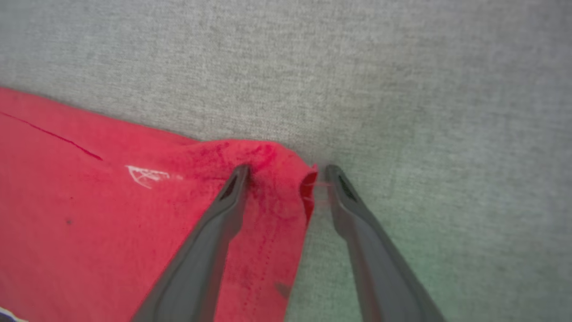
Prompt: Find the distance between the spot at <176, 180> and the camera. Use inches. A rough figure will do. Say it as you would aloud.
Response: four inches

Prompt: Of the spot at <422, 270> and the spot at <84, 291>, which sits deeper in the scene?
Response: the spot at <84, 291>

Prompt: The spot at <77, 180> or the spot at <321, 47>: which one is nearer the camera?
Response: the spot at <321, 47>

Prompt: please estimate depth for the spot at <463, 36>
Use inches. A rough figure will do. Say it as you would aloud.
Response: three inches

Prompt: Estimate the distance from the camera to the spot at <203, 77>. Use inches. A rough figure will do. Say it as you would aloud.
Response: four inches

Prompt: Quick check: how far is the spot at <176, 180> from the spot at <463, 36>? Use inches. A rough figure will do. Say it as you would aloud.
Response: five inches

